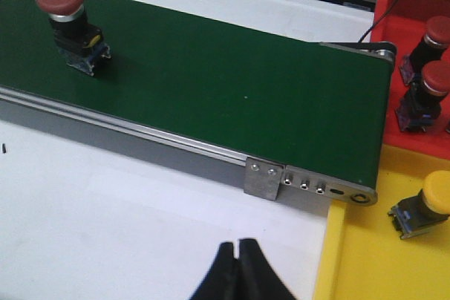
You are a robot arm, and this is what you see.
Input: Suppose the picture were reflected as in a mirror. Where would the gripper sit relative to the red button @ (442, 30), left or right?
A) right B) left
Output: A
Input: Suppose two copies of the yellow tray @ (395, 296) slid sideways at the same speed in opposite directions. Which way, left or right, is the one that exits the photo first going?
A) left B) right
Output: B
